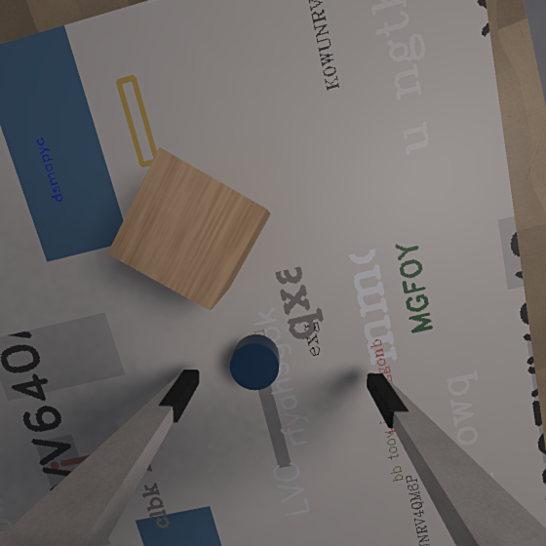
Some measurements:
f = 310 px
What's the depth to the block near <188, 230> in millimetres? Answer: The camera is 117 millimetres from the block near <188, 230>.
depth from camera for the cap near <254, 362>
(in millimetres) Answer: The depth is 156 millimetres.
For the log: distance between the block near <188, 230> and the cap near <254, 362> in millimetres? Answer: About 75 millimetres, straight-line.
What's the distance to the point at <499, 15> from the camera position in millimetres? Answer: Estimated at 144 millimetres.
What's the depth of the point at <393, 526> in this frame in millimetres? Answer: It's 183 millimetres away.
